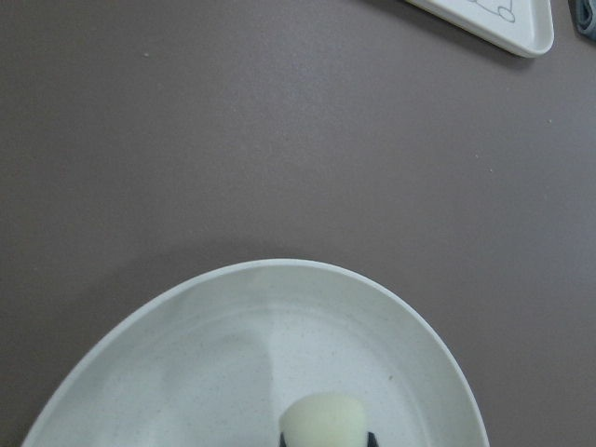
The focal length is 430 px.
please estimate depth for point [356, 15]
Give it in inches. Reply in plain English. The camera is 10.8 in from point [356, 15].
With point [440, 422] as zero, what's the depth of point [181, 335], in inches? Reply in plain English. -1.3 in, approximately.
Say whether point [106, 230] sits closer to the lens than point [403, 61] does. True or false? True.
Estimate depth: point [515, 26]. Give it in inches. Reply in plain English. About 13.4 in from the camera.
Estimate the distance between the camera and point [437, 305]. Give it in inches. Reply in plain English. Roughly 9.6 in.
